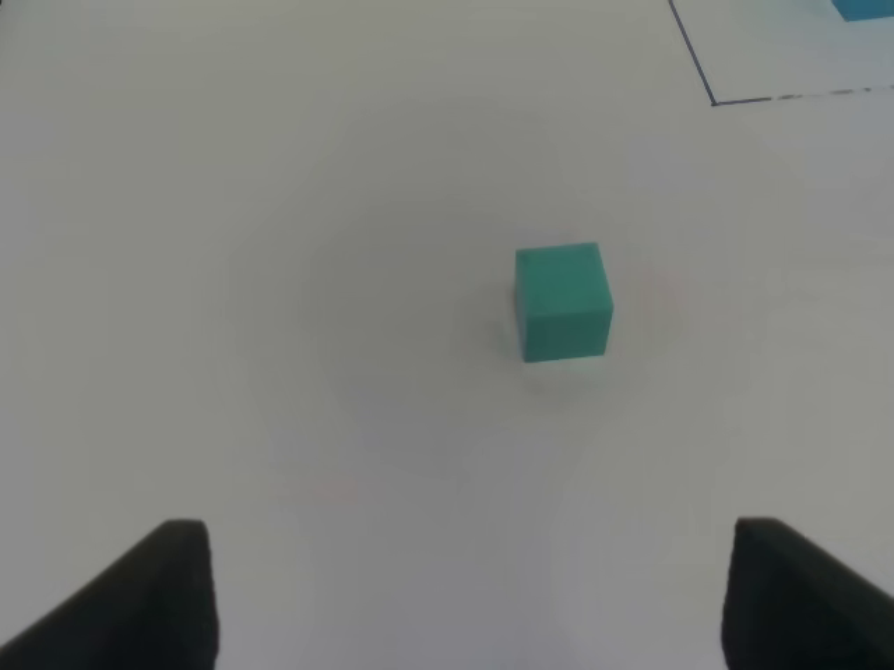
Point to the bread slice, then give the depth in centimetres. I can't answer that: there isn't a bread slice in the photo.
